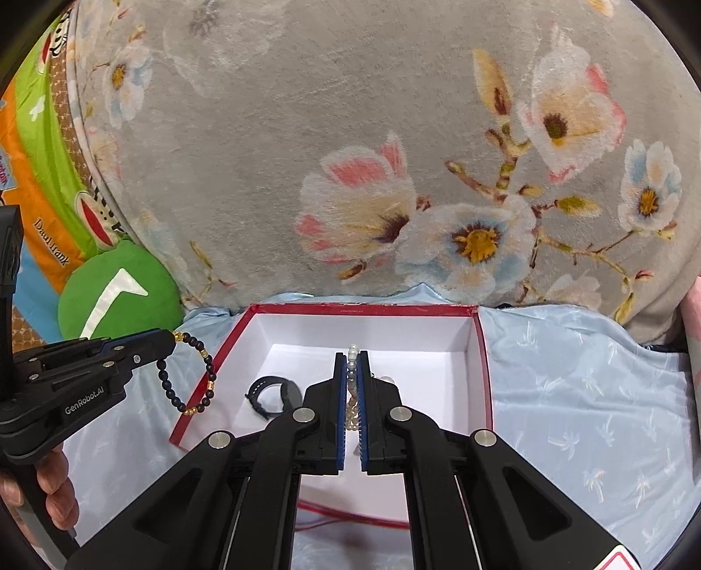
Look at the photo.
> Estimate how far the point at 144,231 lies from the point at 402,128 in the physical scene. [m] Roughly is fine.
0.56 m.
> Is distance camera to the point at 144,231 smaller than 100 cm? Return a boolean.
True
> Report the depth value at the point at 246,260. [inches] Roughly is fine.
18 in.
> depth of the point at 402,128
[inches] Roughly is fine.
10 in.
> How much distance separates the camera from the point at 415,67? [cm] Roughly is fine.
20 cm.
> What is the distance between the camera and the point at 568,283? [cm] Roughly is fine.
35 cm.
